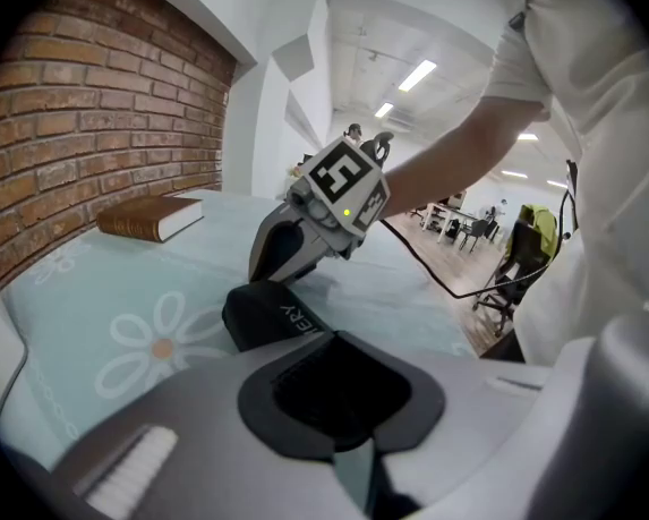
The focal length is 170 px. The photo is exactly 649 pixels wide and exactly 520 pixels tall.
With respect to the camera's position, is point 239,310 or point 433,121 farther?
point 433,121

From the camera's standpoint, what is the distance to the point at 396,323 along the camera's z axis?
215 millimetres

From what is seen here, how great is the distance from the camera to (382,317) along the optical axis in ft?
0.72

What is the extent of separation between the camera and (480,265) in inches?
102.18

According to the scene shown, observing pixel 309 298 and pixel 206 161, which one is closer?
pixel 309 298

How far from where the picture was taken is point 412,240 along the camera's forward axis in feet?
9.87

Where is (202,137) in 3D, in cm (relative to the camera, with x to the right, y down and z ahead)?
(-58.6, -57.1, 59.9)

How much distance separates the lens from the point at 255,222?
42.4cm

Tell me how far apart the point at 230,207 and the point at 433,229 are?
4887 millimetres

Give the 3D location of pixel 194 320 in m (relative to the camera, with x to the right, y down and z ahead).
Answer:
(-0.144, 0.068, 0.160)

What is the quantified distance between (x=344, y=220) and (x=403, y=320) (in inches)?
6.52

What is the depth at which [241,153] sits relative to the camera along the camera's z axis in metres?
0.80

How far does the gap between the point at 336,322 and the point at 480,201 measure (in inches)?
259.41

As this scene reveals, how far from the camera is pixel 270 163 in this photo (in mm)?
1039

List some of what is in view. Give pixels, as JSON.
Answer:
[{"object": "brown-covered book", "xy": [151, 215]}, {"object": "brick wall", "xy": [88, 110]}]

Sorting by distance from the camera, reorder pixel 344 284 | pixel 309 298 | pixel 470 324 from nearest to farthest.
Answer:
pixel 309 298
pixel 344 284
pixel 470 324

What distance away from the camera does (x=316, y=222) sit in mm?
194

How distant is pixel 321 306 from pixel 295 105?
2075 millimetres
